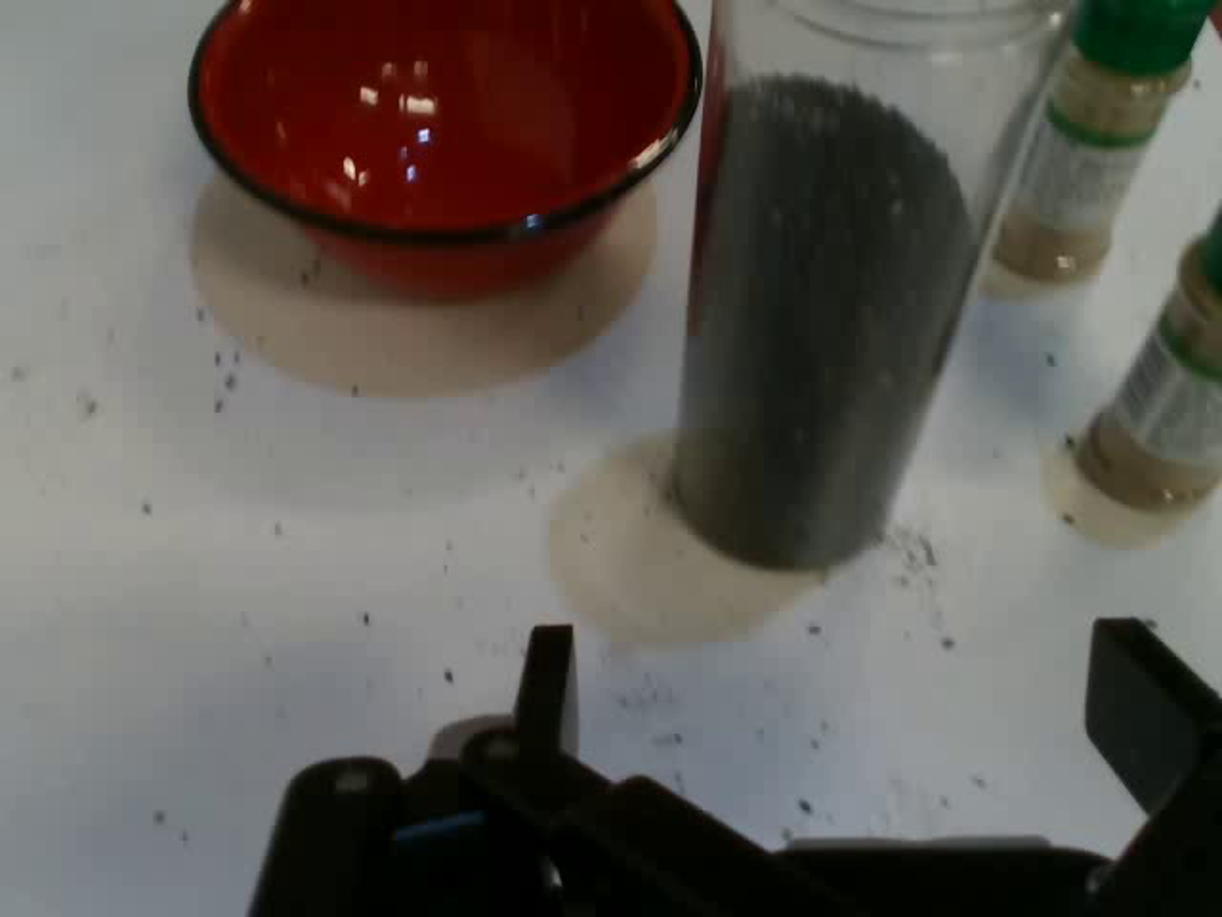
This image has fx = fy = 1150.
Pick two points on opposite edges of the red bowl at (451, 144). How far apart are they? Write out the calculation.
Real size ~ 13.1 cm
Edges: (209, 149), (673, 149)
Size in pixels = 673 - 209 = 464 px
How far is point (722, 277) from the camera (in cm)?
24.7
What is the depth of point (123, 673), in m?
0.30
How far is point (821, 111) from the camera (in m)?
0.20
